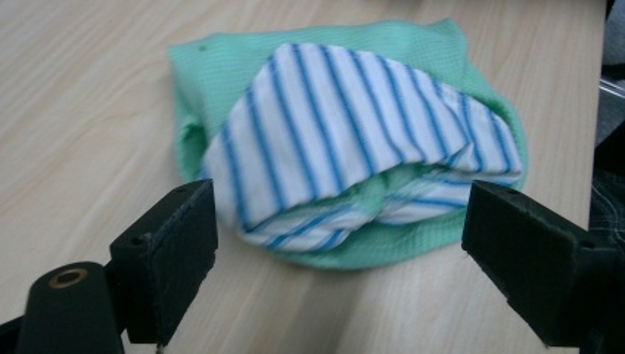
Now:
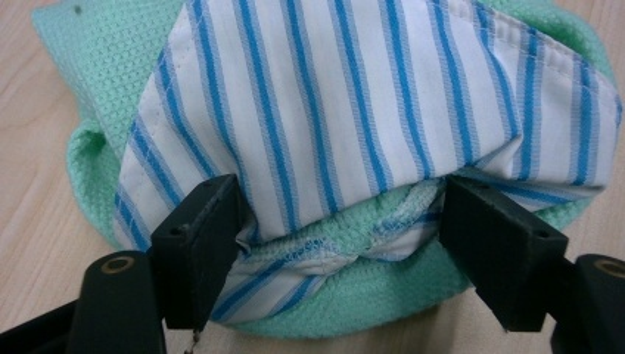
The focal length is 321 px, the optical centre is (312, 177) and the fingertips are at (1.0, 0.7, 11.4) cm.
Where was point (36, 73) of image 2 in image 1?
[140, 82]
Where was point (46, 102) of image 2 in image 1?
[149, 101]
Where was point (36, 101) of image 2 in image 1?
[140, 99]
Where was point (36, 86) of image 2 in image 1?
[140, 91]
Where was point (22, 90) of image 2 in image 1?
[131, 91]
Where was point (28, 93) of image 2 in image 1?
[135, 94]
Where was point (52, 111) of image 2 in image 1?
[152, 107]
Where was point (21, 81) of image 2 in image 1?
[130, 85]
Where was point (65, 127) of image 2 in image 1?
[161, 119]
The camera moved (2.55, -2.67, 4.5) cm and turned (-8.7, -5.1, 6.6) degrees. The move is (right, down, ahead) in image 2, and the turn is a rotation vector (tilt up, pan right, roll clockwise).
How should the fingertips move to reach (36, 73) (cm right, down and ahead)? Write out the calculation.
Same point in image 1: (140, 82)
Lens distortion: small
Without the rotation = (140, 82) rotated by (8.7, 5.1, -6.6) degrees = (155, 51)
Parallax in x = 155 - 36 = 119 px
Pixels from centre = 155 - 312 = -157 px
Depth = (focal length × move right - pixels from centre × move ahead) / parallax = (321 × 2.55 - (-157) × 4.5) / 119 = (818.55 - (-706.5)) / 119 = 1525.05 / 119 = 12.8 cm
Right of the camera = (x - centre x) × depth / focal length = (36 - 312) × 12.8 / 321 = -11.0 cm
Down from the camera = (y - centre y) × depth / focal length = (73 - 177) × 12.8 / 321 = -4.1 cm
From the fingertips = (right, down, depth) - fingertips = (-11.0, -4.1, 12.8) - (1.0, 0.7, 11.4) = (-12.0, -4.8, 1.4) cm
Would the fingertips close on that exact spot? no
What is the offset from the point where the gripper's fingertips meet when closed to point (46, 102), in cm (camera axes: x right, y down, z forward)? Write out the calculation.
Same point in image 1: (149, 101)
Lens distortion: small
Without the rotation = (149, 101) rotated by (8.7, 5.1, -6.6) degrees = (167, 70)
Parallax in x = 167 - 46 = 121 px
Pixels from centre = 167 - 312 = -145 px
Depth = (focal length × move right - pixels from centre × move ahead) / parallax = (321 × 2.55 - (-145) × 4.5) / 121 = (818.55 - (-652.5)) / 121 = 1471.05 / 121 = 12.2 cm
Right of the camera ≈ -10.3 cm
Down from the camera ≈ -2.9 cm
From the fingertips = (right, down, depth) - fingertips = (-10.3, -2.9, 12.2) - (1.0, 0.7, 11.4) = (-11.3, -3.6, 0.8) cm
Would the fingertips close on that exact spot? no
